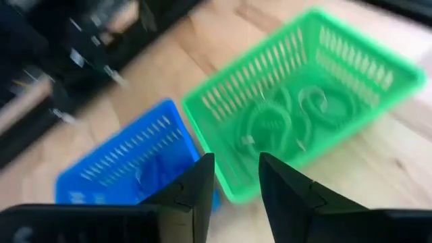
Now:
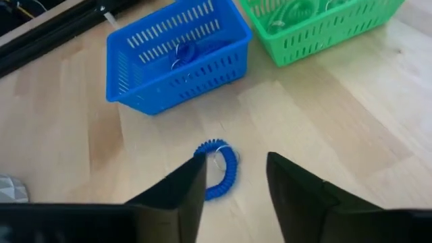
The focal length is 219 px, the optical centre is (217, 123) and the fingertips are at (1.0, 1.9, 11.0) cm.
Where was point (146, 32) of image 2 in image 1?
[100, 162]
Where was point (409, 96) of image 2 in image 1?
out of view
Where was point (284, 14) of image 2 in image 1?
[252, 126]
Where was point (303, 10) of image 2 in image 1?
[272, 121]
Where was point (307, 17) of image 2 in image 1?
[280, 131]
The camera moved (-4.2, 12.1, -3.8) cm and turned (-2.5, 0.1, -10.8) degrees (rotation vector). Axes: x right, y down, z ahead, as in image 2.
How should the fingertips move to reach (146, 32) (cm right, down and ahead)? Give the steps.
Same point in image 1: (100, 162)
Lens distortion: small
Without the rotation = (100, 162) rotated by (2.5, -0.1, 10.8) degrees = (96, 130)
Parallax in y = 130 - 32 = 98 px
Pixels from centre = 130 - 123 = 7 px
Depth = (focal length · move down - pixels from centre · move ahead) / parallax = (219 · 12.1 - 7 · (-3.8)) / 98 = (2649.9 - (-26.6)) / 98 = 2676.5 / 98 = 27.3 cm
Right of the camera = (x - centre x) · depth / focal length = (146 - 217) · 27.3 / 219 = -8.9 cm
Down from the camera = (y - centre y) · depth / focal length = (32 - 123) · 27.3 / 219 = -11.3 cm
Offset = (right, down, depth) - fingertips = (-8.9, -11.3, 27.3) - (1.0, 1.9, 11.0) = (-9.9, -13.2, 16.3) cm
Would closing now pinch that exact spot? no
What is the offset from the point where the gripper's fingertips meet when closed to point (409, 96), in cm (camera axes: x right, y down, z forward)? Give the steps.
Same point in image 1: out of view, so can't triangulate
Depth ≈ 18.8 cm
Right of the camera = (x - centre x) · depth / focal length = (409 - 217) · 18.8 / 219 = 16.5 cm
Down from the camera = (y - centre y) · depth / focal length = (96 - 123) · 18.8 / 219 = -2.3 cm
Offset = (right, down, depth) - fingertips = (16.5, -2.3, 18.8) - (1.0, 1.9, 11.0) = (15.5, -4.2, 7.8) cm
Would closing now pinch that exact spot? no
